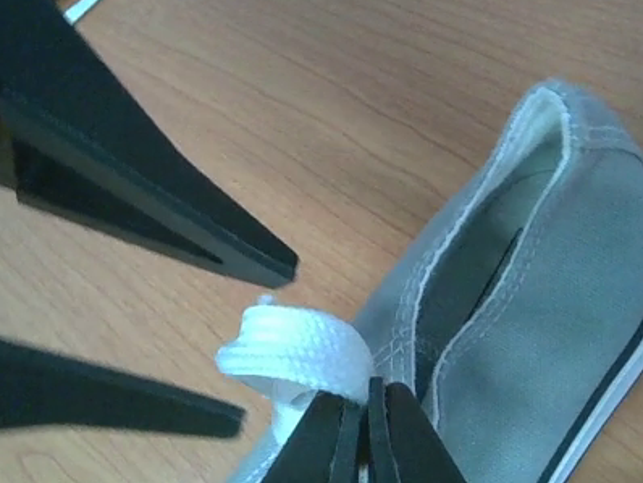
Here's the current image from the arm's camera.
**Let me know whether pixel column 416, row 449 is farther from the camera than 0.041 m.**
Yes

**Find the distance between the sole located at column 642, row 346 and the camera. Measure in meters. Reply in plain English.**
The camera sees the sole located at column 642, row 346 at a depth of 0.164 m.

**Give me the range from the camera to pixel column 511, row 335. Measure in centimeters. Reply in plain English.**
The camera is separated from pixel column 511, row 335 by 16.4 cm.

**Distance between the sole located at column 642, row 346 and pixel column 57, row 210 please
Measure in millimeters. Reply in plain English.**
Pixel column 57, row 210 lies at a distance from the sole located at column 642, row 346 of about 148 mm.

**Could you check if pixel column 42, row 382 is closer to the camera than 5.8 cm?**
No

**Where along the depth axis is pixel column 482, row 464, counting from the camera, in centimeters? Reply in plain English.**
Pixel column 482, row 464 lies at roughly 16.1 cm from the camera.

